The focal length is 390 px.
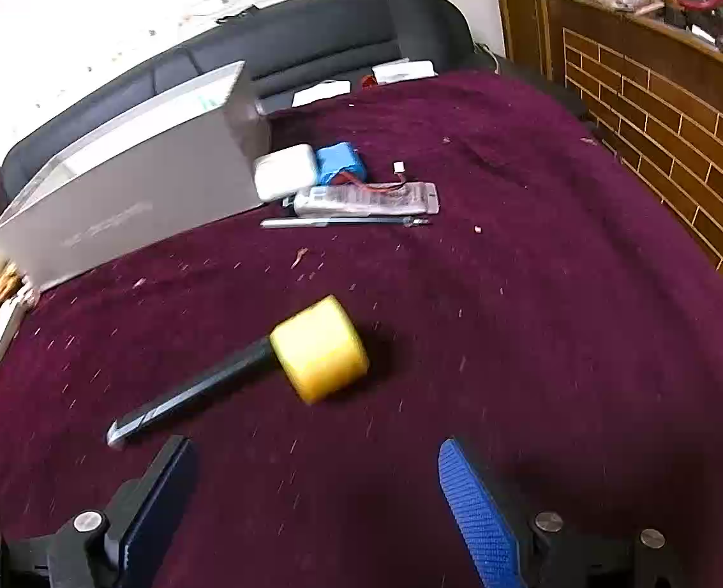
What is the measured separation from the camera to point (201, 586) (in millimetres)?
133

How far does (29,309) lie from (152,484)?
39.2cm

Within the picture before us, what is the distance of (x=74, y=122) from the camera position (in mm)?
1037

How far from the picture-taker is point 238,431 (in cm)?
18.6

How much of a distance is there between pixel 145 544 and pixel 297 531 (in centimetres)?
10.1

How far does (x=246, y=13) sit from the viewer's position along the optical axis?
1.07 m

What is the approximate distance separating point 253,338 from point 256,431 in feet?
0.20

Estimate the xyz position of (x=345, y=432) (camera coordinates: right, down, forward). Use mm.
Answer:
(-7, 65, 177)

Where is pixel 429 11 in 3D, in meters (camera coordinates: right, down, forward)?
(0.246, -0.924, 1.029)

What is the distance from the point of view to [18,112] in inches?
41.52

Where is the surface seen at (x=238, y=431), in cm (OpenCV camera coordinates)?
(-6.3, 7.0, 18.7)

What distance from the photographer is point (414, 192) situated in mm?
282

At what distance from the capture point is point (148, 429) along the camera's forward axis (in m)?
0.19

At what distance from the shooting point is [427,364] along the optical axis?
193mm

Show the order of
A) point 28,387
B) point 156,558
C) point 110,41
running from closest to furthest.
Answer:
point 156,558, point 28,387, point 110,41

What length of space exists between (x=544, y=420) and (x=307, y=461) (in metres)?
0.11

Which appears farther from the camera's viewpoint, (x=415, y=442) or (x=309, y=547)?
(x=415, y=442)

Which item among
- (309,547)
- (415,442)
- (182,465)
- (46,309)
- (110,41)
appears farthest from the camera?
(110,41)

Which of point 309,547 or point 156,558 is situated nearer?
point 156,558

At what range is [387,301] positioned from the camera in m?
0.23

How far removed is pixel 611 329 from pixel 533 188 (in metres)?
0.13

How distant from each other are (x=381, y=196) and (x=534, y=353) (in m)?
0.16

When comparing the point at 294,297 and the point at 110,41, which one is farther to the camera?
the point at 110,41
